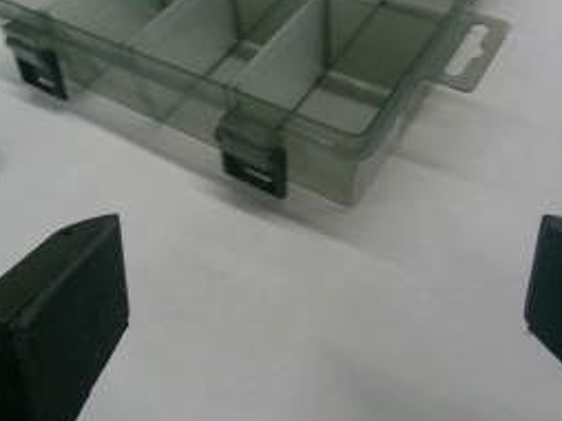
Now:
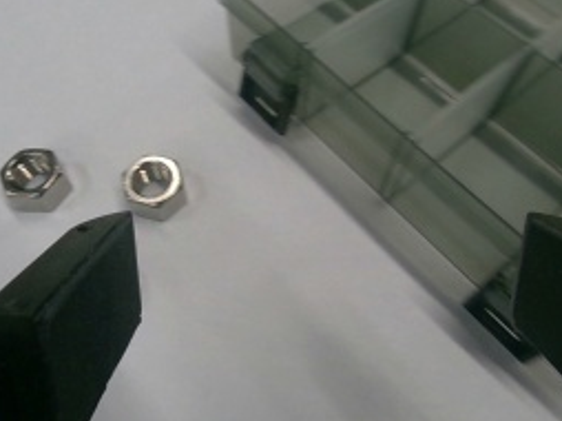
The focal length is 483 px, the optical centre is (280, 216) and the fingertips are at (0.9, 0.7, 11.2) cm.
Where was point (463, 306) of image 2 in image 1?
[224, 172]
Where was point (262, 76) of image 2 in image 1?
[23, 52]
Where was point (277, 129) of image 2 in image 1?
[61, 97]
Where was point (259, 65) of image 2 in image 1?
[18, 44]
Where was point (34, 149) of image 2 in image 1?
out of view
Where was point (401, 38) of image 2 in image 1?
out of view
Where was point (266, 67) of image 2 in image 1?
[22, 43]
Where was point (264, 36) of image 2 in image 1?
[14, 19]
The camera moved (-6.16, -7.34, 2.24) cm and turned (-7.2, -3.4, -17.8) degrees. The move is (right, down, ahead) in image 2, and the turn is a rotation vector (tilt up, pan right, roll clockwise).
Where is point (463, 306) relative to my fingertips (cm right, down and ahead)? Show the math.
Same point in image 1: (224, 172)
Lens distortion: small
With the camera's turn undone = (224, 172) rotated by (7.2, 3.4, 17.8) degrees = (277, 100)
Parallax in y = 100 − 306 = -206 px
Pixels from centre = 100 − 216 = -116 px
Depth = (focal length × move down − pixels from centre × move ahead) / parallax = (483 × (-7.34) − (-116) × 2.24) / (-206) = (-3545.22 − (-259.84)) / (-206) = -3285.38 / (-206) = 15.9 cm
Right of the camera = (x − centre x) × depth / focal length = (463 − 280) × 15.9 / 483 = 6.0 cm
Down from the camera = (y − centre y) × depth / focal length = (306 − 216) × 15.9 / 483 = 3.0 cm
From the fingertips = (right, down, depth) − fingertips = (6.0, 3.0, 15.9) − (0.9, 0.7, 11.2) = (5.1, 2.3, 4.7) cm
Is that point where the fingertips would close? no
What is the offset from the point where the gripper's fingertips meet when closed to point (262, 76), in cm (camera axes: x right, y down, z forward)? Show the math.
Same point in image 1: (23, 52)
Lens distortion: small
With the camera's turn undone = (23, 52) rotated by (7.2, 3.4, 17.8) degrees = (117, -83)
Parallax in y = -83 − 76 = -159 px
Pixels from centre = -83 − 216 = -299 px
Depth = (focal length × move down − pixels from centre × move ahead) / parallax = (483 × (-7.34) − (-299) × 2.24) / (-159) = (-3545.22 − (-669.76)) / (-159) = -2875.46 / (-159) = 18.1 cm
Right of the camera = (x − centre x) × depth / focal length = (262 − 280) × 18.1 / 483 = -0.7 cm
Down from the camera = (y − centre y) × depth / focal length = (76 − 216) × 18.1 / 483 = -5.2 cm
From the fingertips = (right, down, depth) − fingertips = (-0.7, -5.2, 18.1) − (0.9, 0.7, 11.2) = (-1.6, -5.9, 6.9) cm
Is that point where the fingertips would close? no
